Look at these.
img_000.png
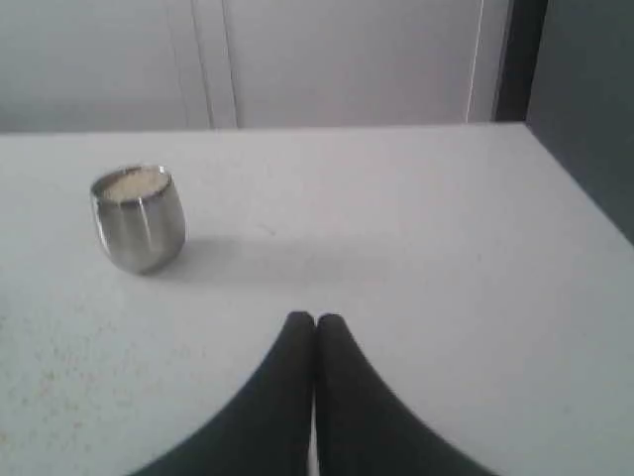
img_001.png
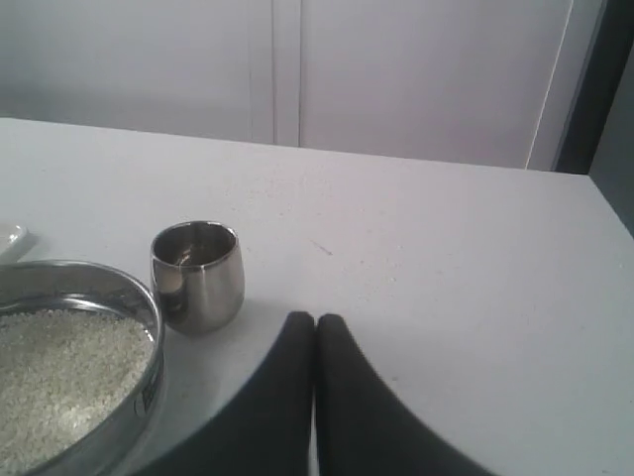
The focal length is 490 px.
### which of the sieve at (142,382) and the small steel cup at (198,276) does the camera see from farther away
small steel cup

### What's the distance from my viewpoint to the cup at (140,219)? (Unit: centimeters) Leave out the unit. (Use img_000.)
40.9

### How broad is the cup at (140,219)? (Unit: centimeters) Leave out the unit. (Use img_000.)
7.3

